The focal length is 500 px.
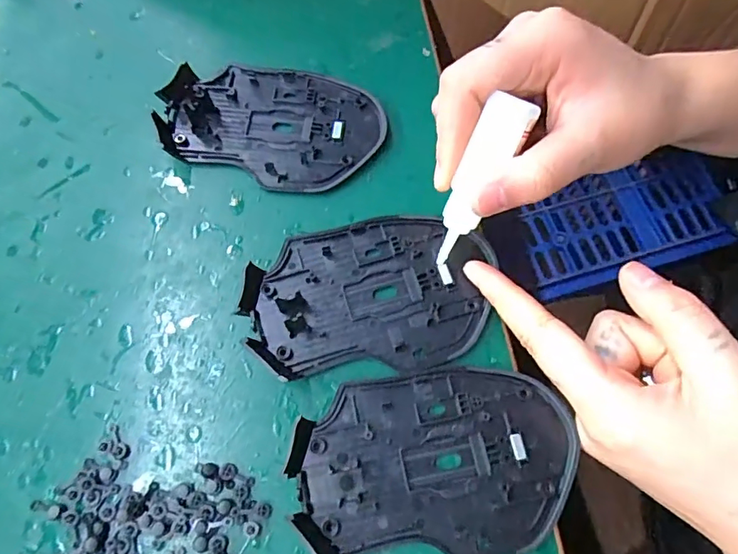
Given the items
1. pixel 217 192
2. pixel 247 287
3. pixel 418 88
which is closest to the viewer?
pixel 247 287

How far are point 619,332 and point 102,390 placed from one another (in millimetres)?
223

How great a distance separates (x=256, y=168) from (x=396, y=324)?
11.0cm

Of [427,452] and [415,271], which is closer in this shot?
[427,452]

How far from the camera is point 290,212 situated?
25.0cm

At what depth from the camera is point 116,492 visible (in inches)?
7.93

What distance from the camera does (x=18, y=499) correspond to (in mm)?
201

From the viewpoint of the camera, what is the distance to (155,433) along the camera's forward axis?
21.1 centimetres

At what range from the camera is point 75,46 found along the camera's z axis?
0.944 feet

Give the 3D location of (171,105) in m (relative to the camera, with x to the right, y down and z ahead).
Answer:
(-0.105, -0.091, 0.265)

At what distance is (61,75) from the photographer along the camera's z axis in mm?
280

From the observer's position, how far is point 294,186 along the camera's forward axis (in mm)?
253

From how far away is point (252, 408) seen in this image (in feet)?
0.707

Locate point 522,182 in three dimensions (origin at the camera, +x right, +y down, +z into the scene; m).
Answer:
(0.061, -0.037, 0.196)

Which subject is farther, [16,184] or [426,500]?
[16,184]

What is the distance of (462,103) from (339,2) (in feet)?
0.486

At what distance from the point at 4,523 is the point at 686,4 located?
1.677 ft

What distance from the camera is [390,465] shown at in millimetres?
205

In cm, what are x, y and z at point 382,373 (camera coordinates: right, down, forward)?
(0.6, 4.2, 21.8)

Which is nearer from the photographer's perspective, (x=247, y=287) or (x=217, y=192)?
(x=247, y=287)

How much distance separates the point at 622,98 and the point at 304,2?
0.196 metres

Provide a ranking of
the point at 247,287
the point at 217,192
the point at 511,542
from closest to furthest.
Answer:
the point at 511,542, the point at 247,287, the point at 217,192

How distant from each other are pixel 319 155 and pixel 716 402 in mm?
200
